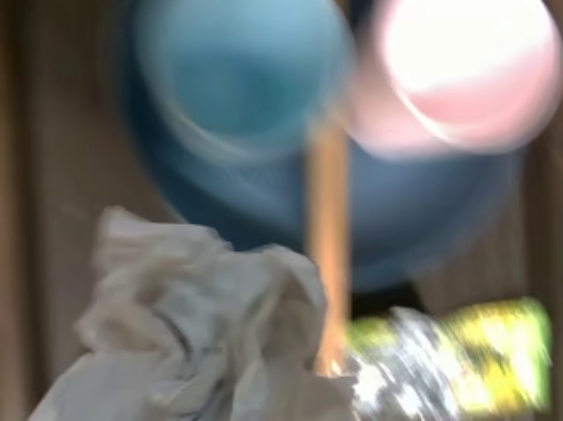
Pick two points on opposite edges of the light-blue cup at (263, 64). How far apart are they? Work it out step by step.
Actual span: about 8.1 cm
Edges: (141, 64), (351, 64)
Span in pixels = 351 - 141 = 210 px
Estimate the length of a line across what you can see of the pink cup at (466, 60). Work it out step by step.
Actual span: about 8.3 cm
Edges: (360, 60), (562, 60)
Span in pixels = 562 - 360 = 202 px
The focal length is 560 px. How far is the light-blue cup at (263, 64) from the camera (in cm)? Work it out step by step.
Depth = focal length * actual span / span in pixels = 560 * 8.1 / 210 = 21.6 cm
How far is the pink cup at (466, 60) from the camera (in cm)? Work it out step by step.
Depth = focal length * actual span / span in pixels = 560 * 8.3 / 202 = 23.0 cm
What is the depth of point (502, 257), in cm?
32.0
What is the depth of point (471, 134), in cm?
22.8
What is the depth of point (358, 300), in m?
0.310
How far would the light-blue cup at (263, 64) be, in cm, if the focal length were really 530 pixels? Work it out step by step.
Depth = focal length * actual span / span in pixels = 530 * 8.1 / 210 = 20.4 cm
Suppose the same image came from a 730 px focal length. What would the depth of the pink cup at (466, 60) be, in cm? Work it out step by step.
Depth = focal length * actual span / span in pixels = 730 * 8.3 / 202 = 30.0 cm
